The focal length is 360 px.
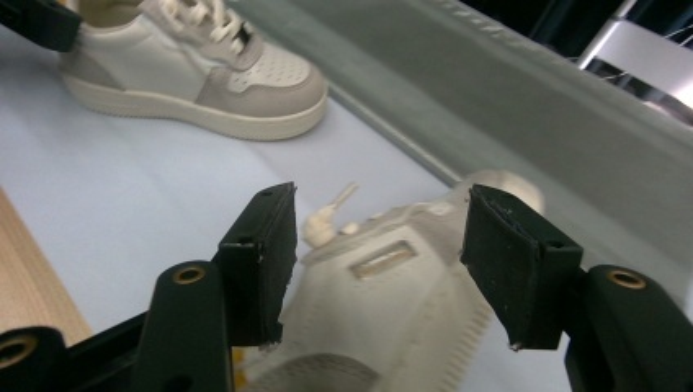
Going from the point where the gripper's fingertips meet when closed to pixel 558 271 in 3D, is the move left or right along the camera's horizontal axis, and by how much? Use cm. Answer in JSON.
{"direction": "right", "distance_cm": 3.3}

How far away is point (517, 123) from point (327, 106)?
6.50 inches

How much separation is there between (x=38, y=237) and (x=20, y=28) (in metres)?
0.098

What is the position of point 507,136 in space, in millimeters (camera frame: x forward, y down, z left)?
(290, -49, -132)

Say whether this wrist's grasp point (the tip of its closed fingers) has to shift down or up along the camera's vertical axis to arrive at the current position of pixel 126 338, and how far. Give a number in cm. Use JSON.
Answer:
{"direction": "down", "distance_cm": 1.9}

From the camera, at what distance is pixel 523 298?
74 mm

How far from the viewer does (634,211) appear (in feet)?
0.862

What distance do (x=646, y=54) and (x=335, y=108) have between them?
1.401 metres

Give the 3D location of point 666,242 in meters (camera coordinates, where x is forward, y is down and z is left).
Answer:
(0.248, 0.033, -0.225)

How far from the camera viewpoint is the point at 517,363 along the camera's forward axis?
0.574ft

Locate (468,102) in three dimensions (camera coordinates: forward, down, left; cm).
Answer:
(31.1, -8.2, -10.7)

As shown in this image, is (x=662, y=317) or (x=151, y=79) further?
(x=151, y=79)

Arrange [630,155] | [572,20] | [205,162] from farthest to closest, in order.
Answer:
[572,20] > [630,155] > [205,162]

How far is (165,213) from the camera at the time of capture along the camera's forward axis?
0.615 ft

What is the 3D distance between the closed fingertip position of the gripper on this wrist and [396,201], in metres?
0.117

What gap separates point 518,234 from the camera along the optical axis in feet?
0.250

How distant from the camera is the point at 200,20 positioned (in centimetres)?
19.0

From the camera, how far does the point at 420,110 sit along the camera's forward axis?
11.36 inches

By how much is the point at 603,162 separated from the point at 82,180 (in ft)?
1.221

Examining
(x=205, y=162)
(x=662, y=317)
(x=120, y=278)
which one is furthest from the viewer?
(x=205, y=162)

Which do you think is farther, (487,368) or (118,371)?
(487,368)

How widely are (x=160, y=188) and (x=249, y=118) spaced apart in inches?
2.62

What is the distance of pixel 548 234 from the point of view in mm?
74

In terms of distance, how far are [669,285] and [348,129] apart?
9.09 inches

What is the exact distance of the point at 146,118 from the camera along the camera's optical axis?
0.227m

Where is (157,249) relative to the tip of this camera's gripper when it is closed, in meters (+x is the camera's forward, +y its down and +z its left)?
(0.062, 0.020, 0.101)

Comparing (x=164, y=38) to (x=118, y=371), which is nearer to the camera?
(x=118, y=371)
